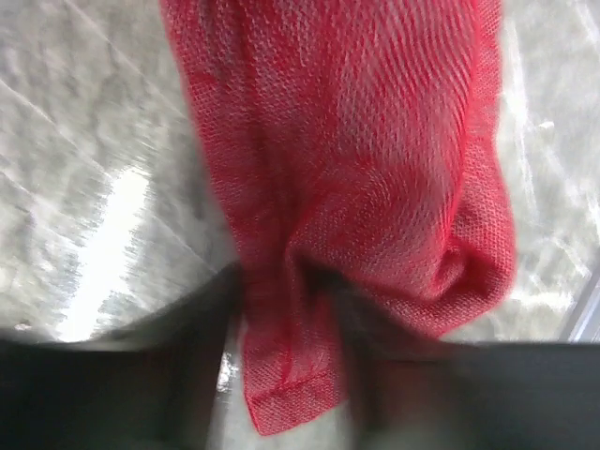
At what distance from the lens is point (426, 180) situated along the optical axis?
130mm

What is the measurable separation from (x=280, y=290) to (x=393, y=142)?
0.226ft

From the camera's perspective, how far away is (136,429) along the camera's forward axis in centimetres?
6.1

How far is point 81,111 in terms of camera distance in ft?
0.417

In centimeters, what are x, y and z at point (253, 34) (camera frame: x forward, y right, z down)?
(12.4, -1.5, -6.6)

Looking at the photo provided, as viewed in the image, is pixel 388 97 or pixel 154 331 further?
pixel 388 97

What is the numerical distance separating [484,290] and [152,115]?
0.152 metres

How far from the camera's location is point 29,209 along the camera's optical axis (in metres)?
0.129

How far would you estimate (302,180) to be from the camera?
0.137 m

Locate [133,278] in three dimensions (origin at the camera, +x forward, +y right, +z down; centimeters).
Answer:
(14.3, -6.5, 2.0)

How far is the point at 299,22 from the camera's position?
0.401ft

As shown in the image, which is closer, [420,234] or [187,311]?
[187,311]

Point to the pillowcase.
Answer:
(347, 169)

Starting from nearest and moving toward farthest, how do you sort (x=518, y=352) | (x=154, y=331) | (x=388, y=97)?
(x=518, y=352), (x=154, y=331), (x=388, y=97)

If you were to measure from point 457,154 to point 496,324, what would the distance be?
0.371ft

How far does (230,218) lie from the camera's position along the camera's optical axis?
14.3 centimetres

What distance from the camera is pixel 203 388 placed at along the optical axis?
9.1 cm

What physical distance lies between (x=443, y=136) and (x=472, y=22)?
0.126 ft
